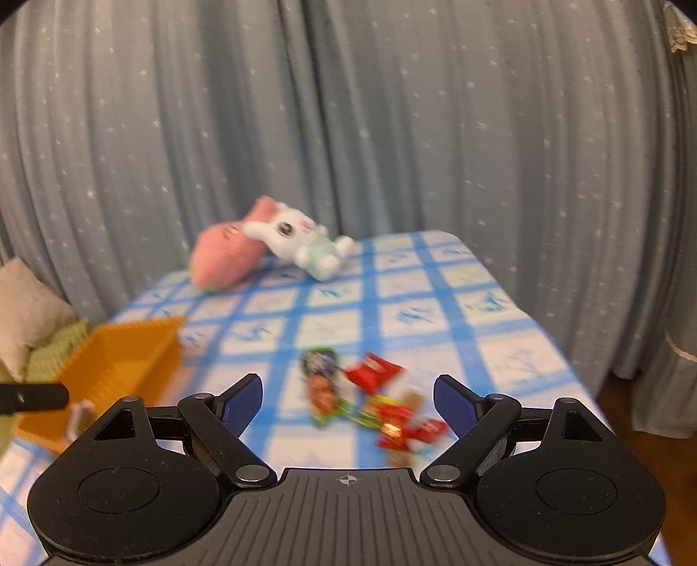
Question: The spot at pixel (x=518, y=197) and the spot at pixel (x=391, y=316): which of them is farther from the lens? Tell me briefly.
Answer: The spot at pixel (x=518, y=197) is more distant.

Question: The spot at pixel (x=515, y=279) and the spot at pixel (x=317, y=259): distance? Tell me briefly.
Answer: 623 millimeters

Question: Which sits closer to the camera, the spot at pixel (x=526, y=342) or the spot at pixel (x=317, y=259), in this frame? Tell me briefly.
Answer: The spot at pixel (x=526, y=342) is nearer the lens.

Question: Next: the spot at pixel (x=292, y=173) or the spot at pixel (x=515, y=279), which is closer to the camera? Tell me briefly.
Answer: Should be the spot at pixel (x=292, y=173).

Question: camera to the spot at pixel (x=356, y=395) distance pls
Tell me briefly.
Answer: Approximately 346 millimeters.

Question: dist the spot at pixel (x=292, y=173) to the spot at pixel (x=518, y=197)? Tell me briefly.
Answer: They're about 590 millimeters apart.

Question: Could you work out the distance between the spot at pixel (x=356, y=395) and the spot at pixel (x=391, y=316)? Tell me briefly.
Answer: roughly 156 millimeters

